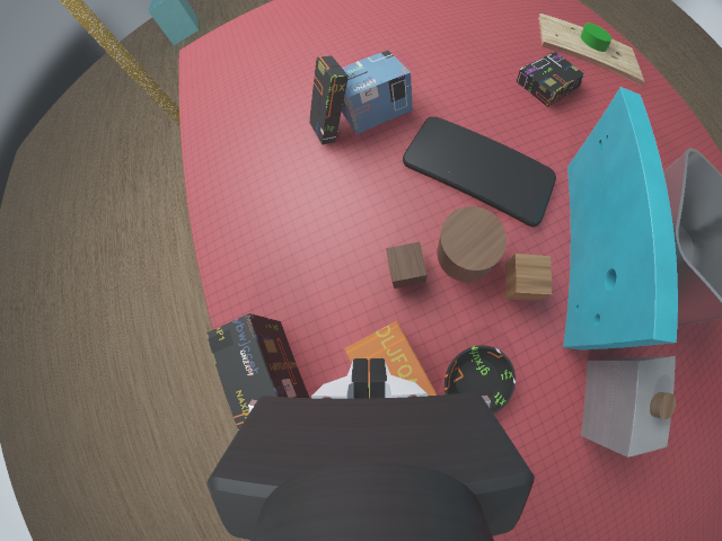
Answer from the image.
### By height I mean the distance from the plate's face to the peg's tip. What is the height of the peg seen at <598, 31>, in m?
0.023m

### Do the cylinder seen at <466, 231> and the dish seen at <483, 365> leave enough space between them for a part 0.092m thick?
No

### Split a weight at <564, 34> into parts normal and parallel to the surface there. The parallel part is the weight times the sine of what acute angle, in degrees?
0 deg

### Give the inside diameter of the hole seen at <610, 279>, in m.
0.017m

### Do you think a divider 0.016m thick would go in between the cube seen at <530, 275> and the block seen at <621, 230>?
Yes

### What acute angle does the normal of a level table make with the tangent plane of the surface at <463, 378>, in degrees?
89 deg

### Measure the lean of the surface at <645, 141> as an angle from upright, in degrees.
90 deg

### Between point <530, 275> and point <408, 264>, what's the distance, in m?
0.102m

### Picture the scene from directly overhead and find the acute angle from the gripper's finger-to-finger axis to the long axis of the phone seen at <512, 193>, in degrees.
32 deg

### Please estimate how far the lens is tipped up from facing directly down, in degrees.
17 deg

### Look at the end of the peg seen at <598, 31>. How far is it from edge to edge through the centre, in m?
0.048m

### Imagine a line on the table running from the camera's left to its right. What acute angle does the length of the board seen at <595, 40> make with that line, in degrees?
18 deg

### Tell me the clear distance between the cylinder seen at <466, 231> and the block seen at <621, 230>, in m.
0.079m

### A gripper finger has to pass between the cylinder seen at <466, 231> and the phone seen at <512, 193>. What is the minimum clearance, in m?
0.028m

